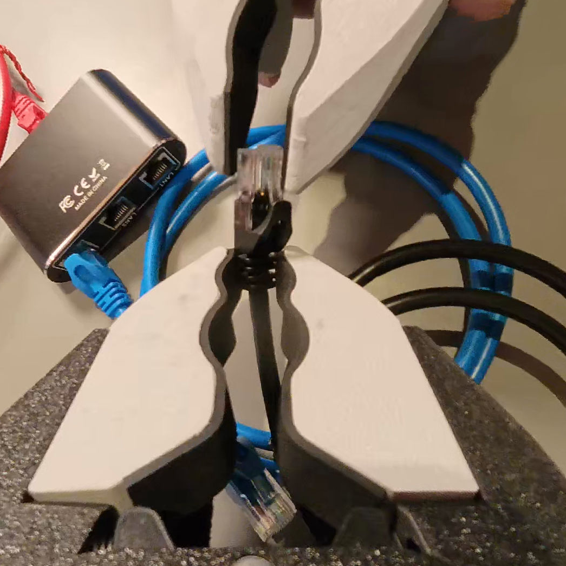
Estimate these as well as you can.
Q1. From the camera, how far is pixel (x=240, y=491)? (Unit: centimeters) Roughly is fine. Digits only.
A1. 12

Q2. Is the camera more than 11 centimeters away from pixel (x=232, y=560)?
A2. No

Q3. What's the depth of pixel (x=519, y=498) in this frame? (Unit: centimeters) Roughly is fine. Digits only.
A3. 6

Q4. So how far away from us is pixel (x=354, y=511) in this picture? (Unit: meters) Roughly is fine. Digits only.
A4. 0.06

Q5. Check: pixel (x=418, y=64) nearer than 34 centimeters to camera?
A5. Yes

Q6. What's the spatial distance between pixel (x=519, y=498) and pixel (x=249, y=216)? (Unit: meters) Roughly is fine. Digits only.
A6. 0.08

